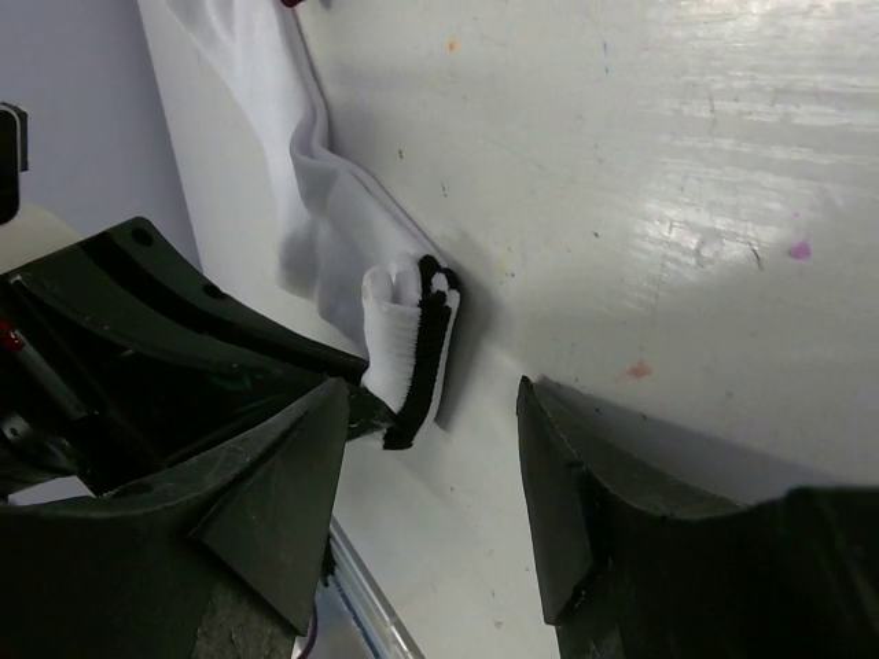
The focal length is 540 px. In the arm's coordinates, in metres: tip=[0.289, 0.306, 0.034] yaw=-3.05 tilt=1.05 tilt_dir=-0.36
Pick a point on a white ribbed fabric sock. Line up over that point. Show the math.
White ribbed fabric sock: at (352, 253)
Going straight down, the gripper lands at: (499, 369)
Offset right in the picture ≈ -0.090 m
Offset up in the picture ≈ 0.010 m
Picture right, in the arm's axes = (cos(yaw), sin(yaw)) = (cos(-3.05), sin(-3.05)) = (-0.996, -0.091)
Picture up, in the arm's axes = (-sin(yaw), cos(yaw)) = (0.091, -0.996)
Move = offset right · picture right + offset up · picture up = -0.090 · (-0.996, -0.091) + 0.010 · (0.091, -0.996) = (0.091, -0.002) m
Target = tip + move = (0.289, 0.306) + (0.091, -0.002) = (0.380, 0.304) m
Distance to move = √(0.091² + (-0.002)²) = 0.091 m
Already lined up (within 0.02 m)? 0.091 ≥ 0.02, so no
